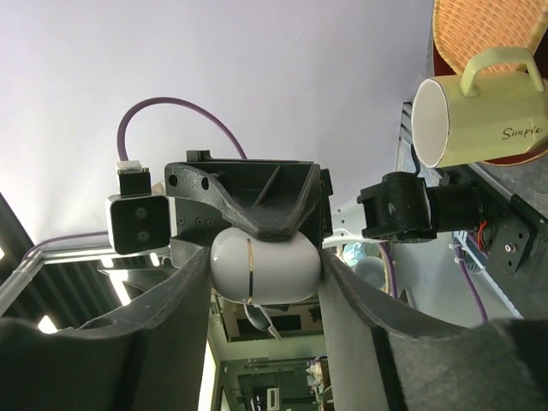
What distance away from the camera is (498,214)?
391 mm

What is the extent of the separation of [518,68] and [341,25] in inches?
14.94

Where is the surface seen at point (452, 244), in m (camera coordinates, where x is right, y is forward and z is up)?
(0.280, 0.517, -0.060)

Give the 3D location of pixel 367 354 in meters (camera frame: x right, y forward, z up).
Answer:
(0.019, 0.067, -0.030)

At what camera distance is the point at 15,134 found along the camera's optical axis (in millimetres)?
694

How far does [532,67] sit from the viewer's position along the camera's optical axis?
25.6cm

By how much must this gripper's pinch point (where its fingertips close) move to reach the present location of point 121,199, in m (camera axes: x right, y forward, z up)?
(-0.107, 0.090, 0.025)

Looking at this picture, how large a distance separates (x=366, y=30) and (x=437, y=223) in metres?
0.390

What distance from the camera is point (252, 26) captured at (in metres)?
0.600

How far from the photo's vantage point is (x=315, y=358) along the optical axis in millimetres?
4915

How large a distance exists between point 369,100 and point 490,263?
15.37 inches

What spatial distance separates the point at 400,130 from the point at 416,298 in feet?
1.182

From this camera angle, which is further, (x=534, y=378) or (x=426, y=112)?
(x=426, y=112)

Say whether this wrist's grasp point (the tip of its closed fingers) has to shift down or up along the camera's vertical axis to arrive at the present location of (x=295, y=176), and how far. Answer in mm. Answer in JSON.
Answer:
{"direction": "up", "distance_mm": 38}

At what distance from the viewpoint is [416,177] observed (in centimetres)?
42.1

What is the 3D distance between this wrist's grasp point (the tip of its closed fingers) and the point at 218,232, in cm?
8.7

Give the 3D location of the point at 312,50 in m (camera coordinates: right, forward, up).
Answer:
(0.074, 0.623, 0.292)

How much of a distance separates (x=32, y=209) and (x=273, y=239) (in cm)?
88.4

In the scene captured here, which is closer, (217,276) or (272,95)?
(217,276)

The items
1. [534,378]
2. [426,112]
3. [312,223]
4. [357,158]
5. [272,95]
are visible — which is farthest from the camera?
[357,158]

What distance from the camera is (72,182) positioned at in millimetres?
761

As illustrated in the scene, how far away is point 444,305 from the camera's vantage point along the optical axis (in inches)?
22.70

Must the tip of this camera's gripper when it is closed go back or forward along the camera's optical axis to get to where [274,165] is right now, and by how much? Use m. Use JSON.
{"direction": "forward", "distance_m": 0.060}

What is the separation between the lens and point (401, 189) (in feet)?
1.340

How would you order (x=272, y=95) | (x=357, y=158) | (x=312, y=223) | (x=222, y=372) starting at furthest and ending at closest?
(x=222, y=372) > (x=357, y=158) > (x=272, y=95) > (x=312, y=223)

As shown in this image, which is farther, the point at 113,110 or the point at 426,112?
the point at 113,110

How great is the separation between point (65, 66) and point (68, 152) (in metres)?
0.183
